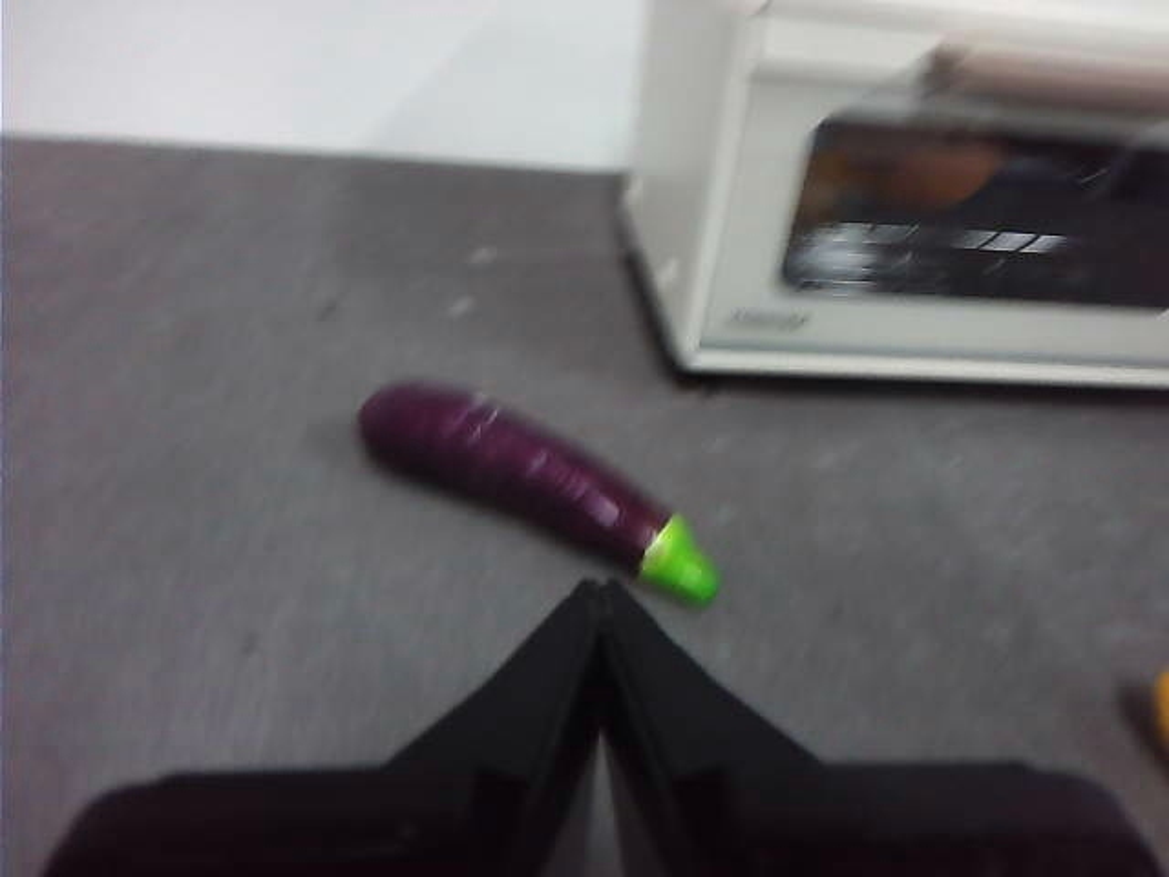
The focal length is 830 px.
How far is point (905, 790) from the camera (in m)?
0.055
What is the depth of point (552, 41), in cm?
67.3
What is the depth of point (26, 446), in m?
0.361
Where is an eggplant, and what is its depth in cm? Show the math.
Pixel: (448, 437)
Edge pixels: (367, 400), (697, 547)
Apparent size = √((697 − 367)² + (547 − 400)²) = 361 px
True size ≈ 15.7 cm
Depth = focal length × true size ÷ apparent size = 830 × 15.7 ÷ 361 = 36.1 cm
